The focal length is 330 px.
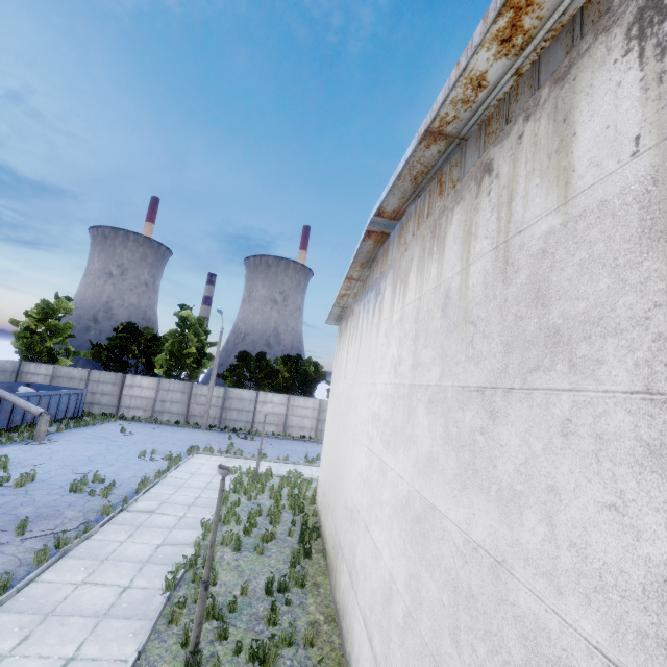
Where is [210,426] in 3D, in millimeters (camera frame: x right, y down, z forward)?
(-10832, 8181, 29250)

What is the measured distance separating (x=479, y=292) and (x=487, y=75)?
218cm

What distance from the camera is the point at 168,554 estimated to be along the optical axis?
916 cm

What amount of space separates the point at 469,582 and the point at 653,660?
5.29 feet

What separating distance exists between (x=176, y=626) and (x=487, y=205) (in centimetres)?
920

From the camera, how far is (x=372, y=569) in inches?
220

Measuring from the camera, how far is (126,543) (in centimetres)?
945

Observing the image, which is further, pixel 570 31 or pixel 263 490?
pixel 263 490

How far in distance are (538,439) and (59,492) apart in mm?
15953

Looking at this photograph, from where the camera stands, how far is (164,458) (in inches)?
707

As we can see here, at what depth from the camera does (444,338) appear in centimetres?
418

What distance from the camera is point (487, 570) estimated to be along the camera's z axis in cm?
274

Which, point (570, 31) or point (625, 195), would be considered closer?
point (625, 195)

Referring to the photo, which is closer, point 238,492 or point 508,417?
point 508,417

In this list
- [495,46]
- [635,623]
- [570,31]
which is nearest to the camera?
[635,623]

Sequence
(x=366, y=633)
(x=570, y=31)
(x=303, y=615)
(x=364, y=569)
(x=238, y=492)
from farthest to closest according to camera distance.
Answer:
(x=238, y=492) > (x=303, y=615) > (x=364, y=569) > (x=366, y=633) > (x=570, y=31)

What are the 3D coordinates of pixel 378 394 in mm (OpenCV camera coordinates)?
(926, 1245, 6812)

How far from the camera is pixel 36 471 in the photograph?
13969 mm

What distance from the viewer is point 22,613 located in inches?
256

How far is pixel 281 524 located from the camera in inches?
472

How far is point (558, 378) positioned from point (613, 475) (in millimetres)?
668

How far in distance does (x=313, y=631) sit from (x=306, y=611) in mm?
617

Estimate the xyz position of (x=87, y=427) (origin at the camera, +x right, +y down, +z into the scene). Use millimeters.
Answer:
(-17264, 6606, 23359)
